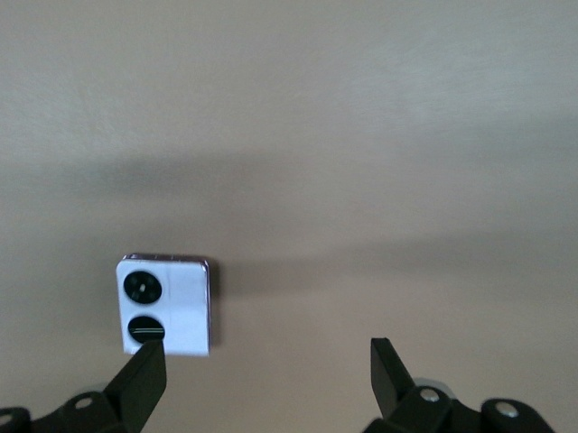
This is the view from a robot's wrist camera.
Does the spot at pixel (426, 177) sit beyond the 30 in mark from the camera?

no

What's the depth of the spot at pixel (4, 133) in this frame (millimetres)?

roughly 264 mm

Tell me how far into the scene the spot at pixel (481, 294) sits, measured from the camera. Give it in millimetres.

roughly 288 mm

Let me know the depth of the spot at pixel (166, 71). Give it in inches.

roughly 9.9 in

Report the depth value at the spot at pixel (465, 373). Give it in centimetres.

roughly 30.7 cm

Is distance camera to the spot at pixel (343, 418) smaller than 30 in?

yes

